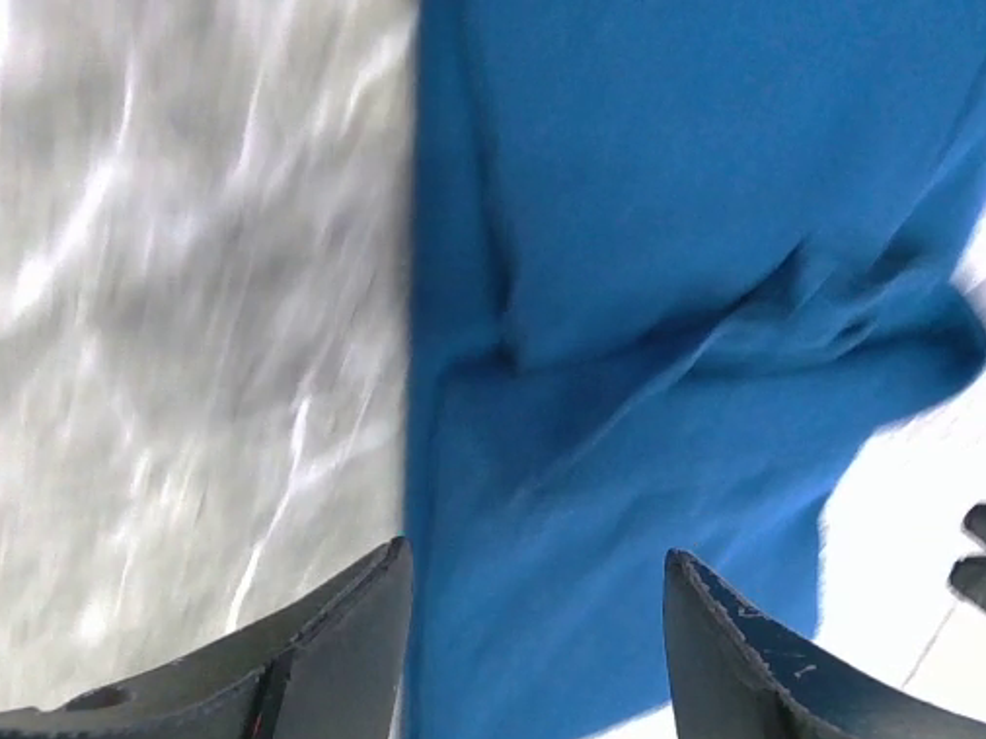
**Should the end effector go left or right so it's aligned with the blue cloth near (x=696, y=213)?**
right

**How much farther forward along the gripper's axis is the blue cloth than the fingertips? No need to be exact.**
9 cm

